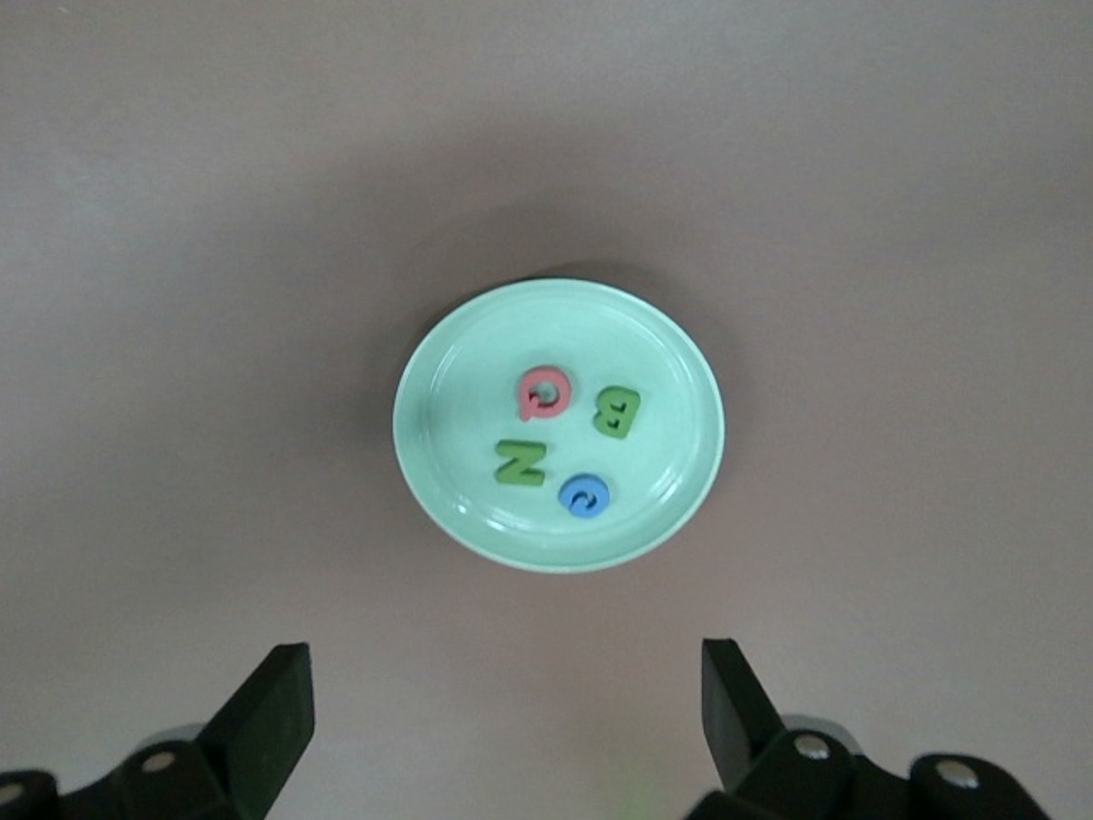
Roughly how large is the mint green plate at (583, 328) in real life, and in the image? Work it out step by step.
Real size ~ 19.8 cm
Opposite edges: (393, 426), (723, 426)
Size in the image = 723 - 393 = 330 px
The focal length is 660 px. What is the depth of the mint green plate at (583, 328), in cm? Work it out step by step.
Distance = focal length * real size / size in the image = 660 * 19.8 / 330 = 39.6 cm
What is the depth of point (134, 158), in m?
0.365
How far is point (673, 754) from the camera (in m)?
0.556
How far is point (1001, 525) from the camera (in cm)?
43.9
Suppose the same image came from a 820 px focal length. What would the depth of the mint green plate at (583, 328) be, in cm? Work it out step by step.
Distance = focal length * real size / size in the image = 820 * 19.8 / 330 = 49.2 cm
